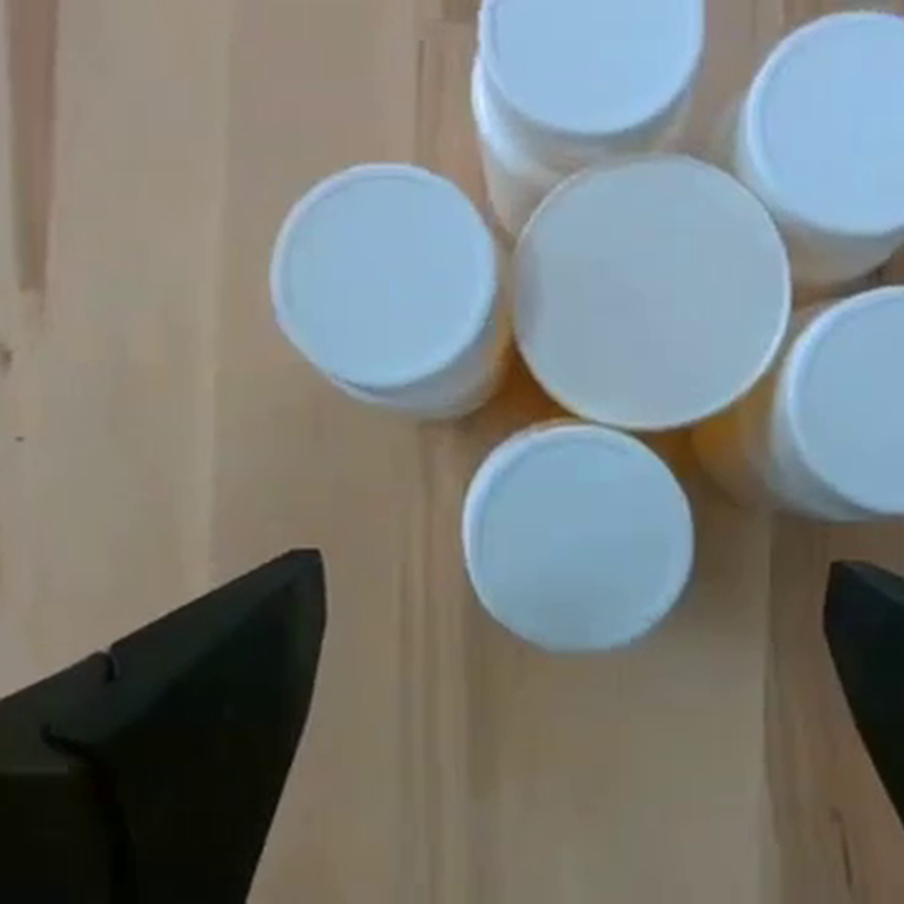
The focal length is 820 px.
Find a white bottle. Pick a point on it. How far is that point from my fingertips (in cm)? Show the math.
Where the fingertips would meet: pixel (591, 601), depth ~ 11.0 cm
White bottle: pixel (870, 435), depth ~ 12.4 cm
Ahead = object depth - fingertip depth = 12.4 - 11.0 = 1.4 cm
Right of the fingertips ~ 4.4 cm
Down from the fingertips ~ -2.3 cm
Distance = sqrt(ahead**2 + right**2 + down**2) = sqrt(1.4**2 + 4.4**2 + (-2.3)**2) = 5.2 cm
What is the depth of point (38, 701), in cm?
6.5
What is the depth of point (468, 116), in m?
0.197
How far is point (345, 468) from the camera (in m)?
0.197
